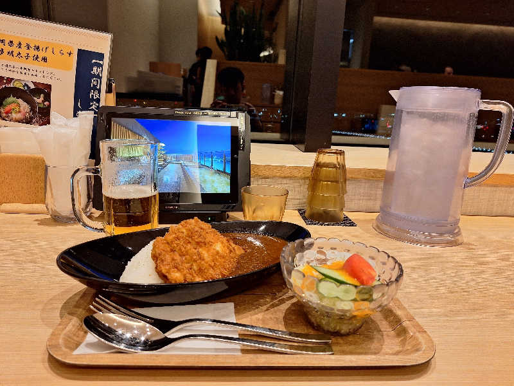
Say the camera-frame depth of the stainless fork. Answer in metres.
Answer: 0.406 metres.
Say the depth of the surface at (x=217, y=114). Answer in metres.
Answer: 0.702 metres.
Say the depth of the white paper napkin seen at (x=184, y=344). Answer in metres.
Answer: 0.397 metres.
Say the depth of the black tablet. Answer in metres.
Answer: 0.692 metres.
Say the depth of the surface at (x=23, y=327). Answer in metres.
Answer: 0.422 metres.
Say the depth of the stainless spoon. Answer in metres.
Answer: 0.396 metres.
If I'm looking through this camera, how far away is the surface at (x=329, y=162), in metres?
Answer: 0.724 metres.
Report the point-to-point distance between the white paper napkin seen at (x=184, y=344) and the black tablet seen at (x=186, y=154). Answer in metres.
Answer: 0.344 metres.
